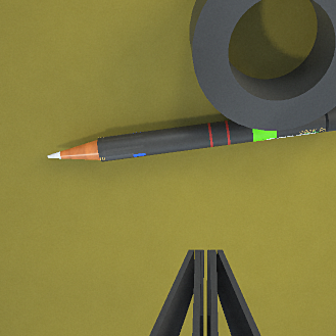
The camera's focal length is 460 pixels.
Question: Camera distance of the pen at <198, 137>? (in metres)
Answer: 0.159

Question: Quick check: how far is point <281, 200> from point <49, 285>? (in metres)
Answer: 0.108

Question: Out of point <49, 285> and point <43, 7>, which one is the farther away?
Answer: point <49, 285>

Question: How much distance separates the camera from point <332, 195>? (in metres)
Answer: 0.183

Question: Range to point <108, 335>? (in metres)
Answer: 0.225

